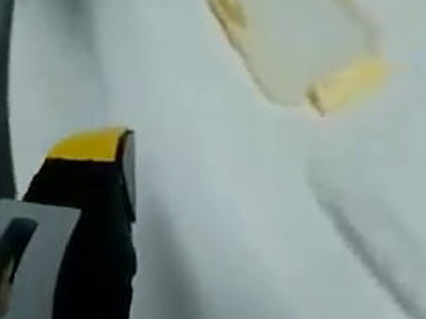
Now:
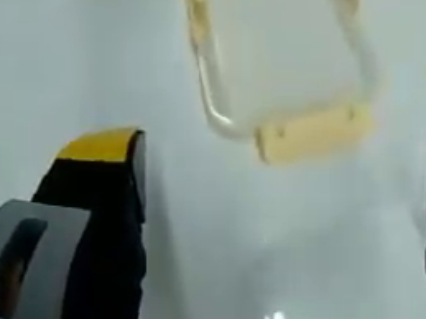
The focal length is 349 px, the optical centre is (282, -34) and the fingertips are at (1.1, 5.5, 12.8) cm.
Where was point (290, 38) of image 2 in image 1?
[307, 22]
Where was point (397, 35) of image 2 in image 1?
[387, 4]
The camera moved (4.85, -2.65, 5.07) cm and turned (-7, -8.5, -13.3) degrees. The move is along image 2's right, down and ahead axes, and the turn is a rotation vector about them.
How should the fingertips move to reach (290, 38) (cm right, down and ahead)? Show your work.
Same point in image 1: (307, 22)
Lens distortion: small
Corrected for the turn = (307, 22) rotated by (7, 8.5, 13.3) degrees = (350, -10)
Disparity in x = 350 - 290 = 60 px
Pixels from centre = 350 - 282 = 68 px
Depth = (focal length * move right - pixels from centre * move ahead) / disparity = (349 * 4.85 - 68 * 5.07) / 60 = (1692.65 - 344.76) / 60 = 1347.89 / 60 = 22.5 cm
Right of the camera = (x - centre x) * depth / focal length = (290 - 282) * 22.5 / 349 = 0.5 cm
Down from the camera = (y - centre y) * depth / focal length = (38 - (-34)) * 22.5 / 349 = 4.6 cm
From the fingertips = (right, down, depth) - fingertips = (0.5, 4.6, 22.5) - (1.1, 5.5, 12.8) = (-0.6, -0.9, 9.7) cm
Between the fingers? no
